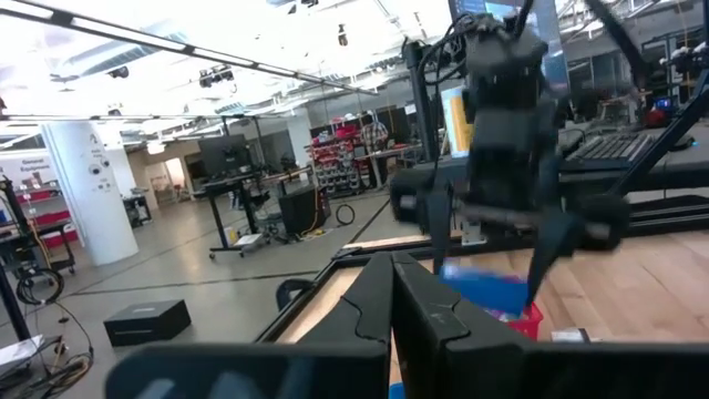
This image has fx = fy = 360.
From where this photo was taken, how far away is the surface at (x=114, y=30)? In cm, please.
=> ~304.7 centimetres
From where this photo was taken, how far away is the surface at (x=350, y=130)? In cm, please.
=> ~542.2 centimetres
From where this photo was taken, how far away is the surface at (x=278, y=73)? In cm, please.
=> ~509.7 centimetres
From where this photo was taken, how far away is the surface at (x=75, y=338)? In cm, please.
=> ~288.1 centimetres
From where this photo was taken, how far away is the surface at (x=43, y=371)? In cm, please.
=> ~244.0 centimetres
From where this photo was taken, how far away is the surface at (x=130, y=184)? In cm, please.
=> ~539.6 centimetres
